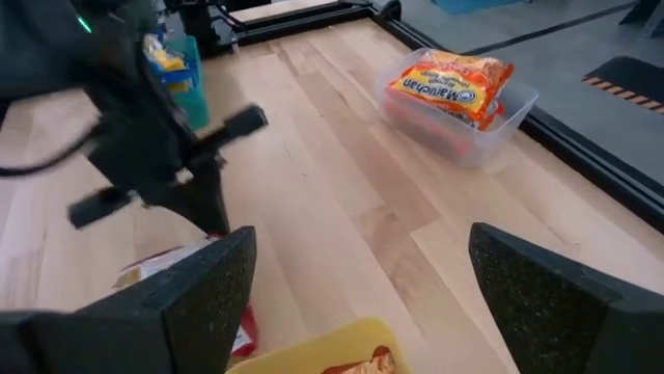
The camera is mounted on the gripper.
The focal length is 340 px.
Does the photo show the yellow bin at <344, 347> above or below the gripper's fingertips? Below.
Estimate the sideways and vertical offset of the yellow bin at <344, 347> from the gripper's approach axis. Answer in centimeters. 0.1 cm right, then 14.6 cm down.
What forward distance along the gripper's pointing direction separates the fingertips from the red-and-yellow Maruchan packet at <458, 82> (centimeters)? 34.1 cm.
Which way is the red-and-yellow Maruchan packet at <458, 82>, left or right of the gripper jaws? Right.
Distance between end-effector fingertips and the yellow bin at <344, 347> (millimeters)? 175 mm.
